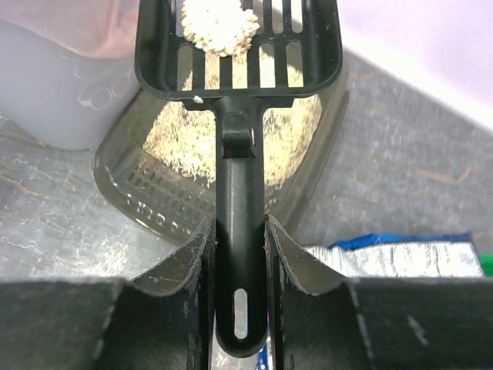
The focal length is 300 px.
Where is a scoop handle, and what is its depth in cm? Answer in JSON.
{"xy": [240, 211], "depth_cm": 13.0}
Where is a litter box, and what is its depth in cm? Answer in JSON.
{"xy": [168, 202], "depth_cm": 34.6}
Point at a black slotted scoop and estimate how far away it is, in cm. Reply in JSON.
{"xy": [239, 108], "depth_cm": 13.8}
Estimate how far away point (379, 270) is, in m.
0.354
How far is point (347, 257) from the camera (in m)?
0.367
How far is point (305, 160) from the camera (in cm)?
37.7
